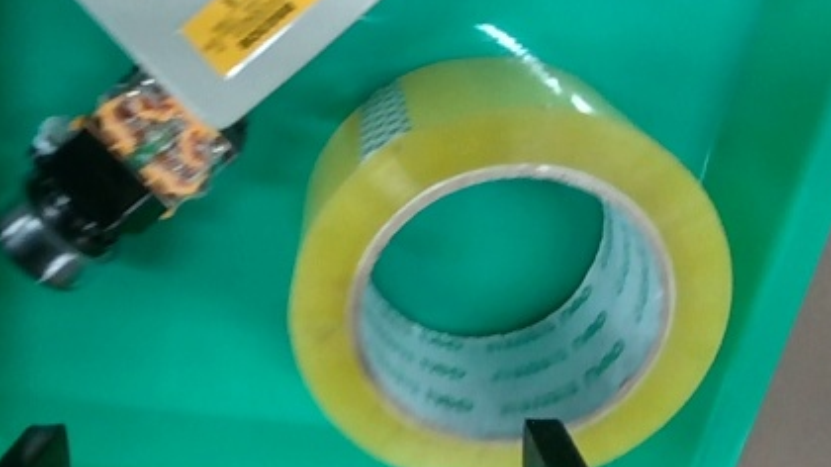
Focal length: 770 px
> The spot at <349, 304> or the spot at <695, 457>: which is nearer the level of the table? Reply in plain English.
The one that's lower is the spot at <695, 457>.
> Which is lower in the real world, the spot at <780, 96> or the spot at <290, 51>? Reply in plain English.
The one that's lower is the spot at <780, 96>.
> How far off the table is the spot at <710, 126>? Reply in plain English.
Measured up from the table, the spot at <710, 126> is at 0 mm.
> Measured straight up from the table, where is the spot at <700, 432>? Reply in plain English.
Measured up from the table, the spot at <700, 432> is at 26 mm.
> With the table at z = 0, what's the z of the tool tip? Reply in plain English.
The tool tip's height over the table is 82 mm.
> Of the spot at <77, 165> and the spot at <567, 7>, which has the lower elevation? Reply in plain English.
Of the spot at <77, 165> and the spot at <567, 7>, the spot at <567, 7> is lower.
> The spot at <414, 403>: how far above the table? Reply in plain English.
Relative to the table, the height of the spot at <414, 403> is 40 mm.
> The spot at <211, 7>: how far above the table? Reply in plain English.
The spot at <211, 7> is 52 mm above the table.
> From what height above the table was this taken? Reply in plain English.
The camera is 216 mm above the table.
